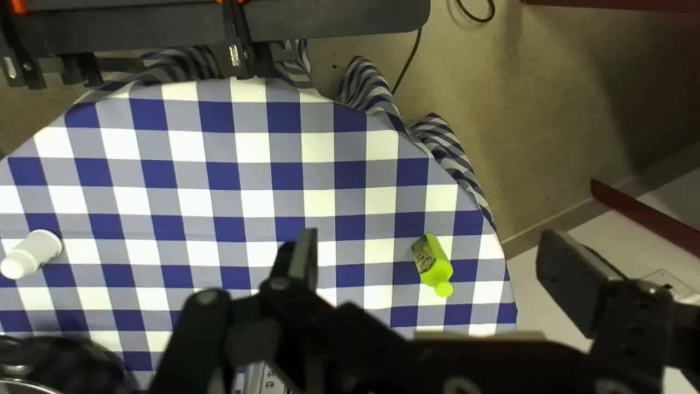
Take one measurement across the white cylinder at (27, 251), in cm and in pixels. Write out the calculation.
Real span ≈ 4.8 cm
Opposite edges: (20, 240), (39, 268)
Span in the image = √((39 − 20)² + (268 − 240)²) = 34 px
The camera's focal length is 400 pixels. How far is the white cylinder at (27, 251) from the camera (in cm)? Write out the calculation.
Distance = focal length × real span / span in the image = 400 × 4.8 / 34 = 56.5 cm
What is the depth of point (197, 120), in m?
0.529
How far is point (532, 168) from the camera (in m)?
1.453
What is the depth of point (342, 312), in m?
0.096
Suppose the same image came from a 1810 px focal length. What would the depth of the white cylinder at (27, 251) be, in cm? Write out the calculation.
Distance = focal length × real span / span in the image = 1810 × 4.8 / 34 = 255.5 cm
